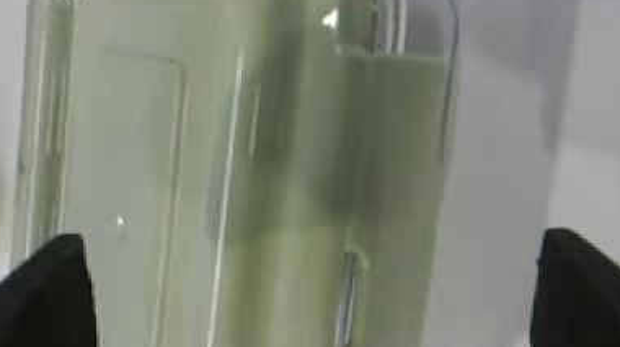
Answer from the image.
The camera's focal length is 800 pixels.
Please say distance from gripper finger tip until the lunch box at (224, 196). Use m.
0.026 m.

